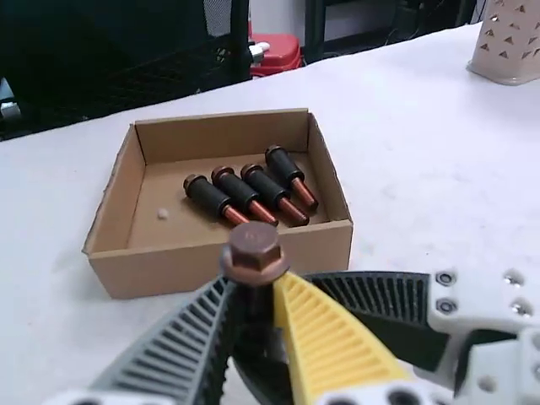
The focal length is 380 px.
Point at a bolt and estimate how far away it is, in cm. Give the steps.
Position in the image: (253, 248)
Edge pixels: (241, 224), (261, 285)
Size in pixels = sqrt((261 - 241)^2 + (285 - 224)^2) = 64 px
Physical size ≈ 2.1 cm
Distance = focal length * physical size / size in pixels = 380 * 2.1 / 64 = 12.5 cm
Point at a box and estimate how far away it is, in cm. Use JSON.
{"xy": [169, 263], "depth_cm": 25.9}
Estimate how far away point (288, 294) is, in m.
0.11
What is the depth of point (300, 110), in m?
0.37
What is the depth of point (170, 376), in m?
0.08
